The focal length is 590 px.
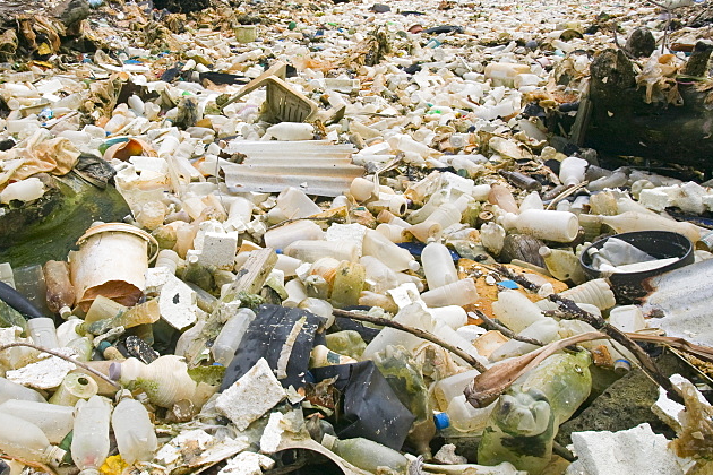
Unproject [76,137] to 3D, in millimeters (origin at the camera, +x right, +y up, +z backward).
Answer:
(-1948, 695, -3865)

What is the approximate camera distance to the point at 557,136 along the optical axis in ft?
15.0

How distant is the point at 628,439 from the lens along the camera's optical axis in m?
1.60

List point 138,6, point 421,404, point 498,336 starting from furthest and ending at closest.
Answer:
point 138,6
point 498,336
point 421,404

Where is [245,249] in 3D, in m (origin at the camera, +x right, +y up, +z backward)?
(-0.54, -0.06, -2.78)

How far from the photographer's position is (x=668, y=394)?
5.74ft

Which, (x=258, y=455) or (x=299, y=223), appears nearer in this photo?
(x=258, y=455)

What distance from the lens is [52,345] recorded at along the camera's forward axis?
196 centimetres

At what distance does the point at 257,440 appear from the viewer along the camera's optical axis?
5.18 ft

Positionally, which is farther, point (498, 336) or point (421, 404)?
point (498, 336)

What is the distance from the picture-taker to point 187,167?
366 centimetres

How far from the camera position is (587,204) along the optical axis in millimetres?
3542

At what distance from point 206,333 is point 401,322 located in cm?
69

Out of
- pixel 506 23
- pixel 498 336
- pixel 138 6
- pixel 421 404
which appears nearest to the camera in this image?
pixel 421 404

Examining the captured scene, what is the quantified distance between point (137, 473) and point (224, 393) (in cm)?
32

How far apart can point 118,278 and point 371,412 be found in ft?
4.05

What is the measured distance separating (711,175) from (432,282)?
213 cm

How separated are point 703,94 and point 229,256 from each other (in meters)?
2.96

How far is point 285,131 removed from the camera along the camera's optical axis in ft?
14.0

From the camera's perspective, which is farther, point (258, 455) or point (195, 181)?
point (195, 181)

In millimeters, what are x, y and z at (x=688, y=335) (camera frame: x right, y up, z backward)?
(1161, -341, -2261)

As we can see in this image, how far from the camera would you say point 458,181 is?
366 cm

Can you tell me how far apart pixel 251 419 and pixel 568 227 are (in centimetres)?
210
